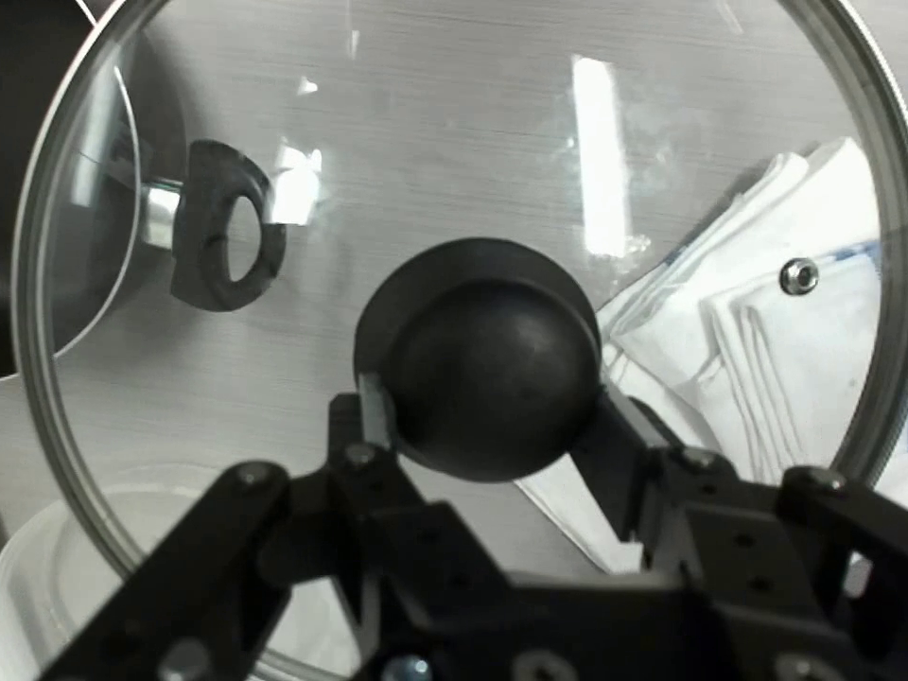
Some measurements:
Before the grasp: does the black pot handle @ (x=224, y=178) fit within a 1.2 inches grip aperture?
No
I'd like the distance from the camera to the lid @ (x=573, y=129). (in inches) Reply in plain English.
The camera is 16 inches from the lid @ (x=573, y=129).
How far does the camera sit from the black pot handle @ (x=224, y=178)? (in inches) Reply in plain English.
Roughly 13 inches.
